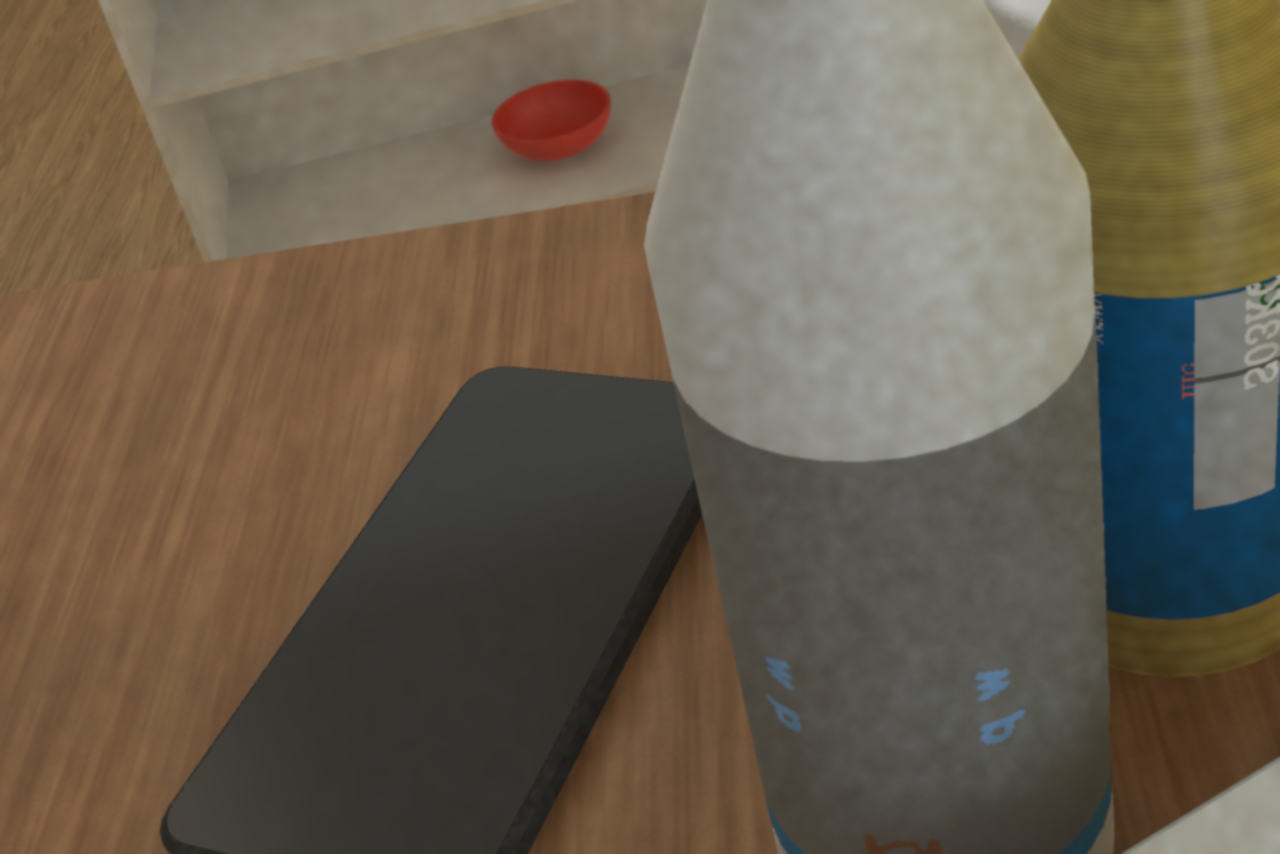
The phone near 460,632 and point 1278,527: distance, in centimetres? -> 15.6 centimetres
Report the depth value at point 11,249. (Unit: centimetres) -> 190.0 centimetres
What's the camera depth reading for the phone near 460,632, in centimetres? -> 36.3 centimetres
Is point 1174,132 more remote from the camera than point 1278,527? Yes or no? -> No
What is the Euclidean distance between point 271,834 and point 992,5, in centimetres? -> 133.5 centimetres
Check which of point 271,834 and point 992,5 is farther from the camera. -> Point 992,5
Not the pixel distance, the real one: how far is point 1174,132 from point 11,249, in centimetres? -> 179.9 centimetres
